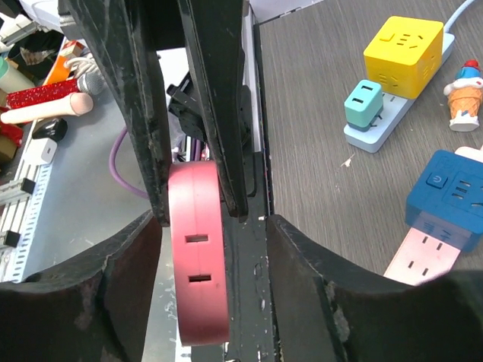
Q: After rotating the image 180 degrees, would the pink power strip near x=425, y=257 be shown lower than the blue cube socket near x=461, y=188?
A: No.
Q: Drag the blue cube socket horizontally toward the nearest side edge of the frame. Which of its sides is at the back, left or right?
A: Left.
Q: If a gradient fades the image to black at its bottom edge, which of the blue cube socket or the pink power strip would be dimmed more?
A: The pink power strip.
